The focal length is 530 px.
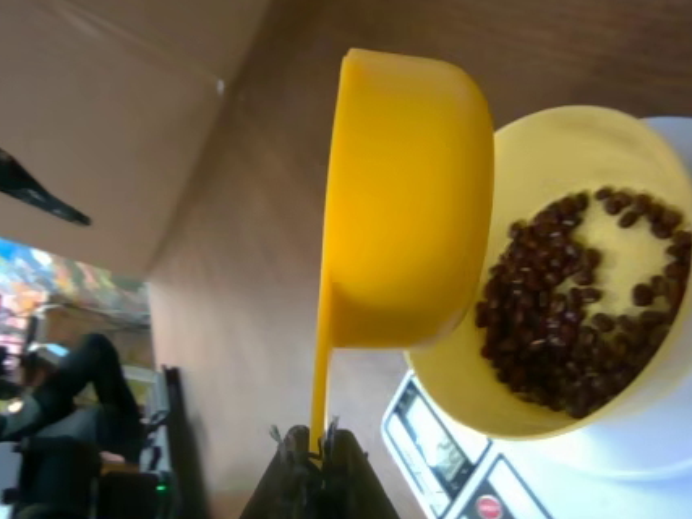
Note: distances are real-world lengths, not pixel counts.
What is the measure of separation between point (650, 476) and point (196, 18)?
86.0 cm

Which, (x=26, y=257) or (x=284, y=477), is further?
(x=26, y=257)

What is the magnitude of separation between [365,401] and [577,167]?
21.9cm

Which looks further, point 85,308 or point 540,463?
point 85,308

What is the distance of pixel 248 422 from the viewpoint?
0.491 m

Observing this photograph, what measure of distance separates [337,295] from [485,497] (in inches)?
7.49

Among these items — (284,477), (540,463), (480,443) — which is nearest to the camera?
(284,477)

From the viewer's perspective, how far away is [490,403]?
203mm

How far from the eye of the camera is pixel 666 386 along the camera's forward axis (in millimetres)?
167

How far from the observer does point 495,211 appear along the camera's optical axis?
0.789 feet

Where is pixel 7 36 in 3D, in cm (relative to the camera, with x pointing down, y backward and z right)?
(-32.6, -74.7, -49.5)

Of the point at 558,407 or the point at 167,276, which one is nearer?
the point at 558,407

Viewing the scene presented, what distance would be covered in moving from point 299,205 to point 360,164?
45.0cm

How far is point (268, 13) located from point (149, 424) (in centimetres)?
64.0

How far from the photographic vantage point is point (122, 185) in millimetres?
904

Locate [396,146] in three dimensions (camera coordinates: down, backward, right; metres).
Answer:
(-0.021, -0.098, 0.009)

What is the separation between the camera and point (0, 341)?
2208 mm

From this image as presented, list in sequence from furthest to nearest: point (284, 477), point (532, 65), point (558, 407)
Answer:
point (532, 65), point (558, 407), point (284, 477)

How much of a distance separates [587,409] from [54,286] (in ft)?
8.517

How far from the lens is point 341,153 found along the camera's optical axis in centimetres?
9.6

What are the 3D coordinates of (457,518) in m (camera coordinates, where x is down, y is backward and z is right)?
(0.126, -0.256, 0.054)

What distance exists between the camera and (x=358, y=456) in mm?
80

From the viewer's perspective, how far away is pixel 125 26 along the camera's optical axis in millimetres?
796
